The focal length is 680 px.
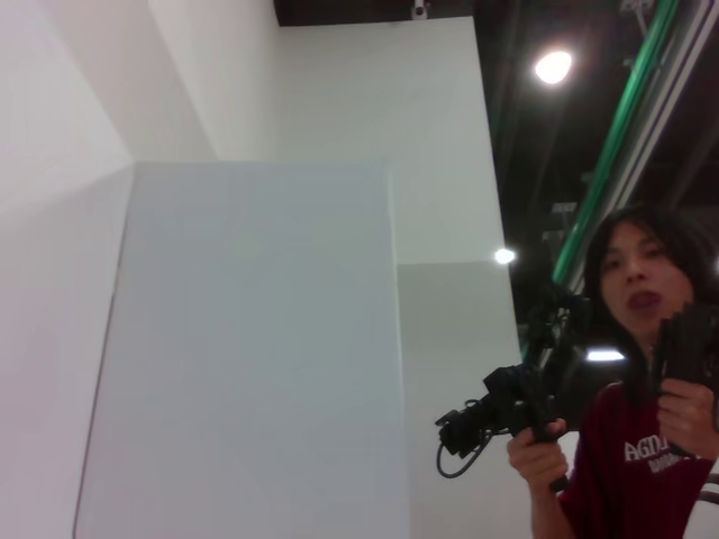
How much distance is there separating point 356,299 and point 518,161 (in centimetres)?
452.0

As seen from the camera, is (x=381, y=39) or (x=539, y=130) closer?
(x=381, y=39)

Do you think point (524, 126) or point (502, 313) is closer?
point (502, 313)

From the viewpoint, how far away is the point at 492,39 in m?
4.38

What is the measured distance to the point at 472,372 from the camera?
209.7 cm

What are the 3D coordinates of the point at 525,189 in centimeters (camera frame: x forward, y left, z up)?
(548.5, -138.3, 67.0)

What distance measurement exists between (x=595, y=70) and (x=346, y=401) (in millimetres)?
4093

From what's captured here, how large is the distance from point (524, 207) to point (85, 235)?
16.692ft

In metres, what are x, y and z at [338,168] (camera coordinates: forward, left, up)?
(1.108, 0.021, 0.169)

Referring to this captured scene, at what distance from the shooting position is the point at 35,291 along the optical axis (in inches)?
31.99

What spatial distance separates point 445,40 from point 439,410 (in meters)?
1.56

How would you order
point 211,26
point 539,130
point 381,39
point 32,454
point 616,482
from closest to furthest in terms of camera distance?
point 32,454
point 616,482
point 211,26
point 381,39
point 539,130

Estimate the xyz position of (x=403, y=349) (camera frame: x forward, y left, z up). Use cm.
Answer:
(213.2, -16.2, -24.0)

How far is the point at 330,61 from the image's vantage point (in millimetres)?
2738

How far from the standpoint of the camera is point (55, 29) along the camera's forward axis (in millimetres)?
930

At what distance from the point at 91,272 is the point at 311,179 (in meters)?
0.36

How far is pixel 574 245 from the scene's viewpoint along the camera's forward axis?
5.21 m

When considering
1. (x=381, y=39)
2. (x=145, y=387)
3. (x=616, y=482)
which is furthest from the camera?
(x=381, y=39)

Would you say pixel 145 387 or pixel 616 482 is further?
pixel 616 482

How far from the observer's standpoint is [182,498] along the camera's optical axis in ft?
2.78

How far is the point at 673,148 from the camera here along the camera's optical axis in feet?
15.31

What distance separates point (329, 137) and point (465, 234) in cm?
63.2

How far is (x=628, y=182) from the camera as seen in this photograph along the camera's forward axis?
4446 millimetres
